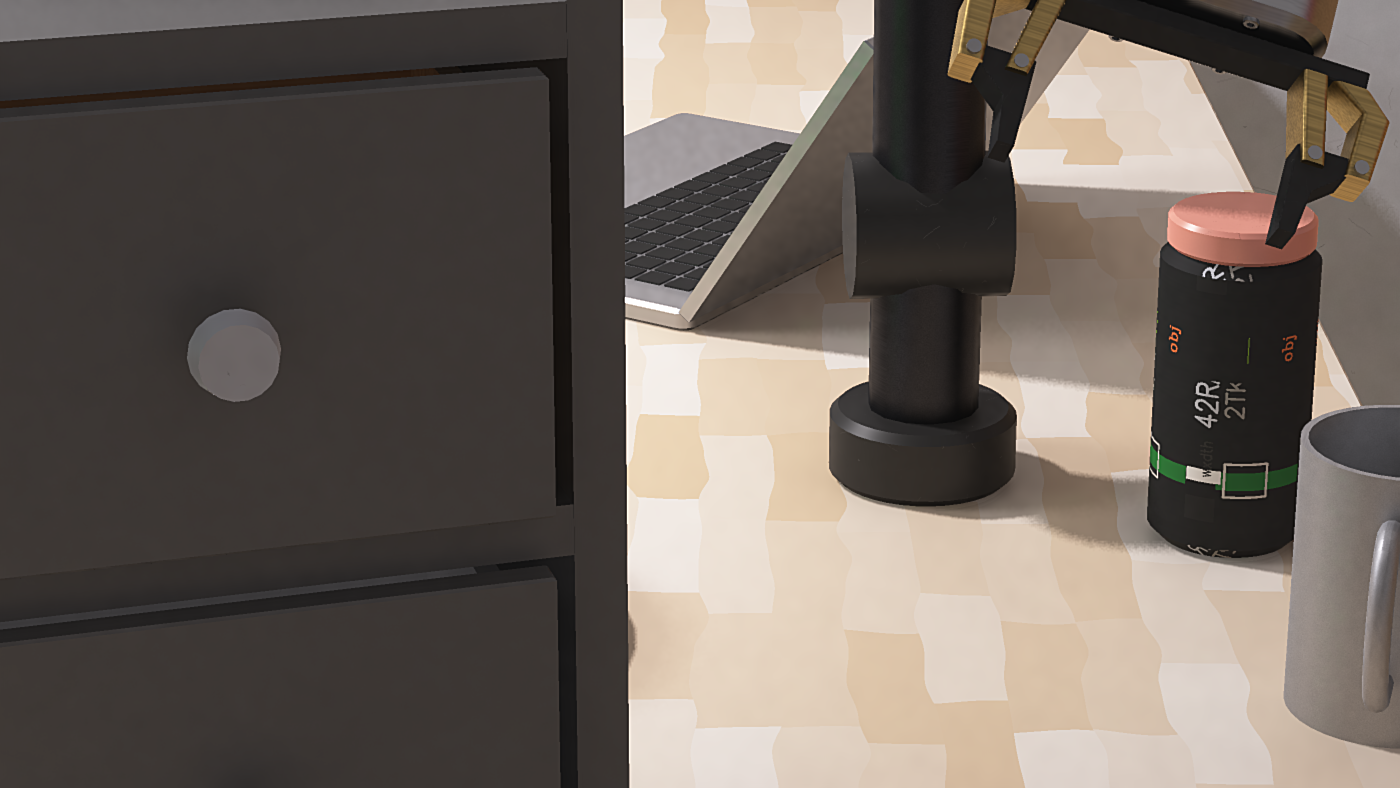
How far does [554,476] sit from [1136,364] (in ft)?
2.377

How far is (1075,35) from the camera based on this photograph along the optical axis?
1943 millimetres

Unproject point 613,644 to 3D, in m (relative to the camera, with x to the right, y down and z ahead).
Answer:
(-0.028, 0.082, 1.105)

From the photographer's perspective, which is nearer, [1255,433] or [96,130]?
[96,130]

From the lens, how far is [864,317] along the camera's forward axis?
1805 mm

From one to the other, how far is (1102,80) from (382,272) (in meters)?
1.288

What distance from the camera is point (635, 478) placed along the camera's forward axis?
5.221ft

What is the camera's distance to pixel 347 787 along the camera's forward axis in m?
1.082

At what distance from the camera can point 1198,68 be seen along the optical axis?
258.3cm

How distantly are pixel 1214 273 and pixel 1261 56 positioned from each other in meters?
0.427

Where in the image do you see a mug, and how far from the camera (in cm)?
[1347, 578], 131.2 cm

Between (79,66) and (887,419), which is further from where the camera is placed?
(887,419)

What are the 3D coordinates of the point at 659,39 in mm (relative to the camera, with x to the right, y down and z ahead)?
(-28, -246, 2350)

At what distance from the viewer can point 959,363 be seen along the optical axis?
155.5cm

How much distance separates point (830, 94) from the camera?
1686mm

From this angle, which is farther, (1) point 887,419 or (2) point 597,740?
(1) point 887,419

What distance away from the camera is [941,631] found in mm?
1430

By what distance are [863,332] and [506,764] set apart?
2.359 ft
